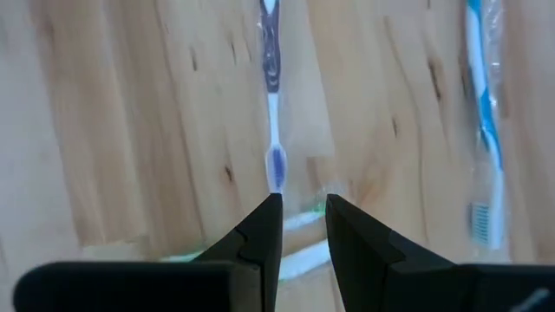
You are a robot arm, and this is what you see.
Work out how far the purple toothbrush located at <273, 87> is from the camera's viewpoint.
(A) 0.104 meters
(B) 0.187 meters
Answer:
(B) 0.187 meters
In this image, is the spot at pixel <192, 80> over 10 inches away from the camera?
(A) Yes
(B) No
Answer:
(B) No
